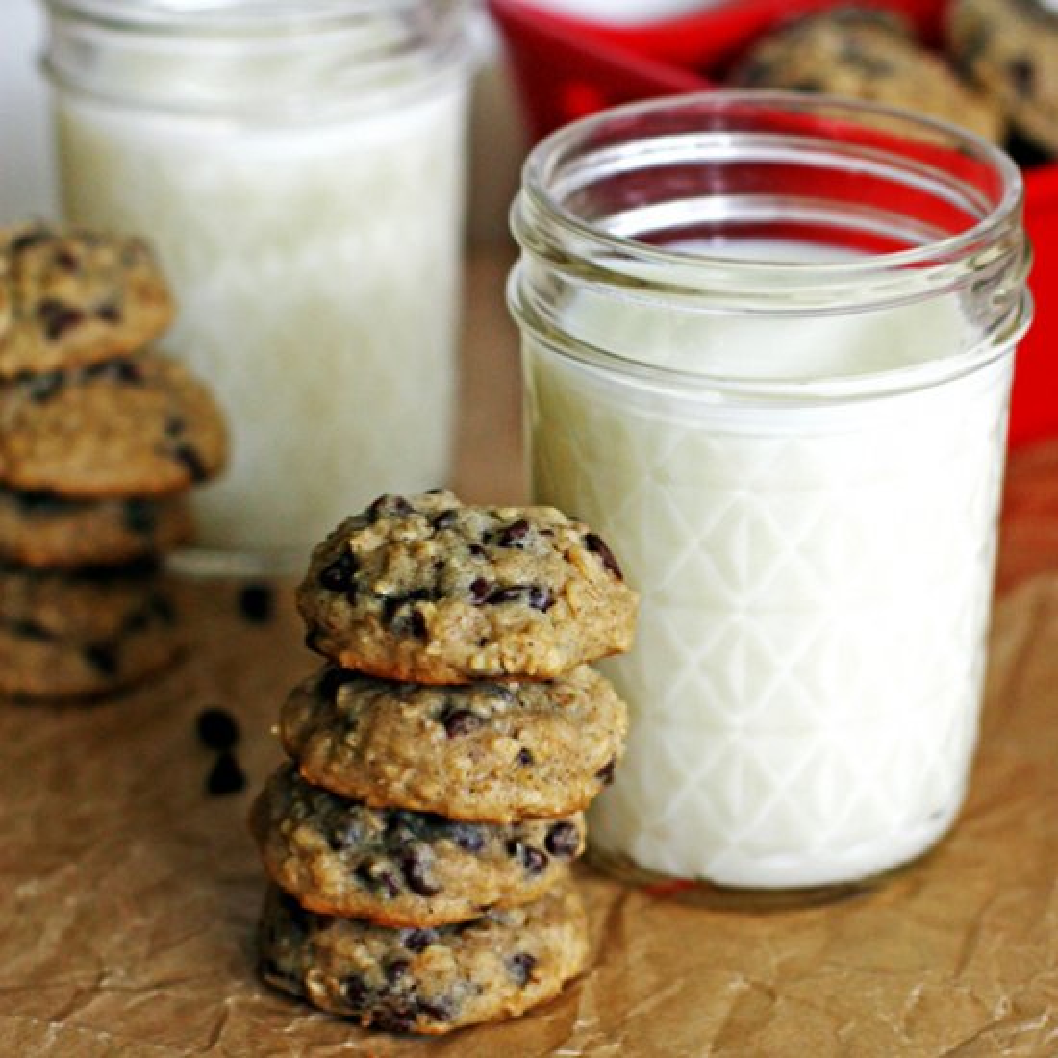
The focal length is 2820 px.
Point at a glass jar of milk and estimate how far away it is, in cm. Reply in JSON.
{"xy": [781, 462], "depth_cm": 37.4}
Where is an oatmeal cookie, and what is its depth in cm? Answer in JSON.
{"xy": [456, 743], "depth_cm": 35.3}
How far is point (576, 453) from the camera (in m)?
0.390
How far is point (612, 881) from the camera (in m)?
0.411
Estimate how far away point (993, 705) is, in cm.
45.8
